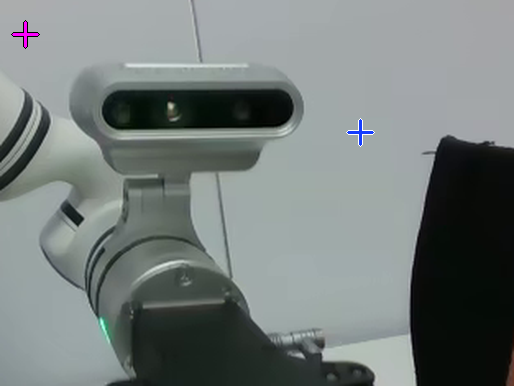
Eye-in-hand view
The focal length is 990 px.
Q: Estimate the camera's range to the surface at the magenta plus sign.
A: 0.807 m
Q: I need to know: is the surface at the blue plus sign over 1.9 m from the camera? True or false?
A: false
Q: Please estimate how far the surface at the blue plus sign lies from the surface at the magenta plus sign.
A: 0.292 m
